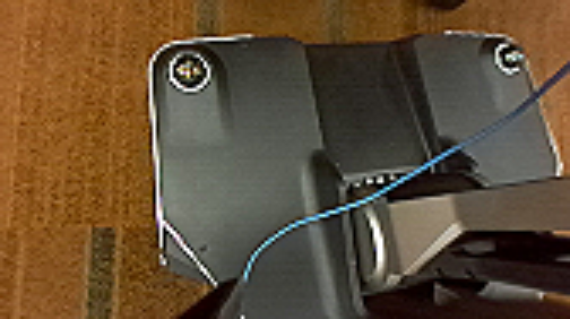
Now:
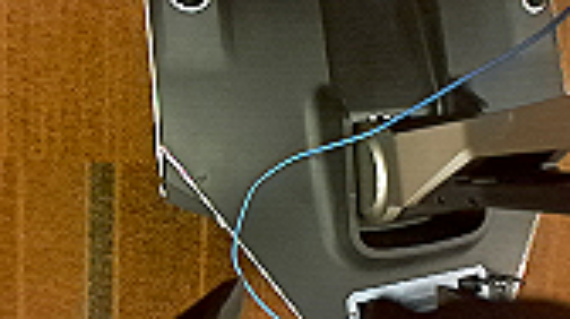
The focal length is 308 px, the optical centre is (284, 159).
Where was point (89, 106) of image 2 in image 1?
[93, 174]
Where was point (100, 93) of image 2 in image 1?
[104, 160]
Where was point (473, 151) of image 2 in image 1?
[463, 225]
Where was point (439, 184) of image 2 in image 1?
[434, 256]
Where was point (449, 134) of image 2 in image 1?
[440, 206]
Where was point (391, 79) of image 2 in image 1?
[383, 140]
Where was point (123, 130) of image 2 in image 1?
[126, 195]
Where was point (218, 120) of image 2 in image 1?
[218, 190]
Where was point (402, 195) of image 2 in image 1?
[400, 263]
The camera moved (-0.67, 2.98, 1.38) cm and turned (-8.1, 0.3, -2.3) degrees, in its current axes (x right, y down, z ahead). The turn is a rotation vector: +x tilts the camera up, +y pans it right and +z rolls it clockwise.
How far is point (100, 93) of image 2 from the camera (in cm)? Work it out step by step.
Same point in image 1: (104, 160)
Lens distortion: small
Corrected for the turn = (104, 160) rotated by (8.1, -0.3, 2.3) degrees = (101, 109)
Shift in y = 109 - 93 = 16 px
Pixels from centre = 109 - 159 = -50 px
Depth = (focal length × move down - pixels from centre × move ahead) / shift = (308 × 2.98 - (-50) × 1.38) / 16 = (917.84 - (-69)) / 16 = 986.84 / 16 = 61.7 cm
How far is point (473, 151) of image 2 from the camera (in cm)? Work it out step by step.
Same point in image 1: (463, 225)
Lens distortion: small
Corrected for the turn = (463, 225) rotated by (8.1, -0.3, 2.3) degrees = (455, 187)
Shift in y = 187 - 151 = 36 px
Pixels from centre = 187 - 159 = 28 px
Depth = (focal length × move down - pixels from centre × move ahead) / shift = (308 × 2.98 - 28 × 1.38) / 36 = (917.84 - 38.64) / 36 = 879.2 / 36 = 24.4 cm
